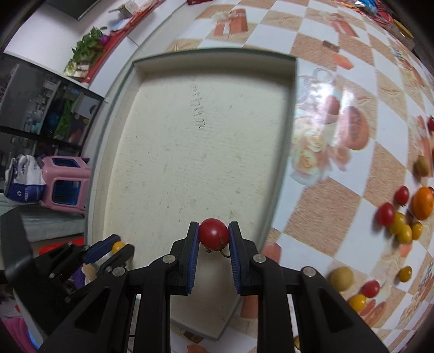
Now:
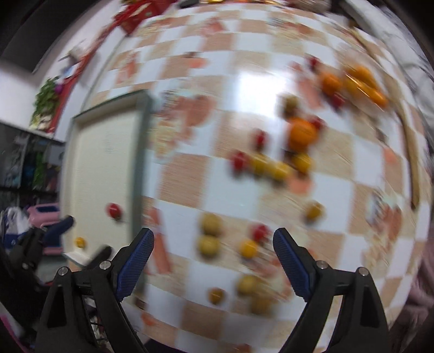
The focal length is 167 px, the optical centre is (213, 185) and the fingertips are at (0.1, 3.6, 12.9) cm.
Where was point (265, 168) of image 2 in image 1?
[398, 228]
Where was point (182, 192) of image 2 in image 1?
[322, 234]
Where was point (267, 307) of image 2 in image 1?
out of view
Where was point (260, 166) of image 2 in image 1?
[396, 225]
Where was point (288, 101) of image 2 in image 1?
[419, 158]
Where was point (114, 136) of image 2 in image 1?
[213, 105]
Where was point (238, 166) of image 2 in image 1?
[383, 219]
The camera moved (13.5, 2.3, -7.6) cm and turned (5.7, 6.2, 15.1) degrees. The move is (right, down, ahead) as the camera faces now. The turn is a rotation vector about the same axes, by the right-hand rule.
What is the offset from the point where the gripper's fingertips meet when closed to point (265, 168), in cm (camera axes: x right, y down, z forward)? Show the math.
Same point in image 1: (398, 228)
Lens distortion: too large to triangulate
Depth ≈ 17.5 cm
Right of the camera ≈ 5.7 cm
Down from the camera ≈ -1.8 cm
From the fingertips = (right, down, depth) − fingertips = (5.7, -1.8, 17.5) − (0.1, 3.6, 12.9) = (5.6, -5.4, 4.6) cm
Would closing now pinch that exact spot? no
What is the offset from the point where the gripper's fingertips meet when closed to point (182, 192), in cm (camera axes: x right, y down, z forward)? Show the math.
Same point in image 1: (322, 234)
Lens distortion: too large to triangulate
Depth ≈ 20.9 cm
Right of the camera = (x − centre x) × depth ÷ focal length = (182 − 213) × 20.9 ÷ 167 = -3.9 cm
Down from the camera = (y − centre y) × depth ÷ focal length = (192 − 185) × 20.9 ÷ 167 = 0.9 cm
From the fingertips = (right, down, depth) − fingertips = (-3.9, 0.9, 20.9) − (0.1, 3.6, 12.9) = (-4.0, -2.7, 8.0) cm
Would closing now pinch that exact spot? no
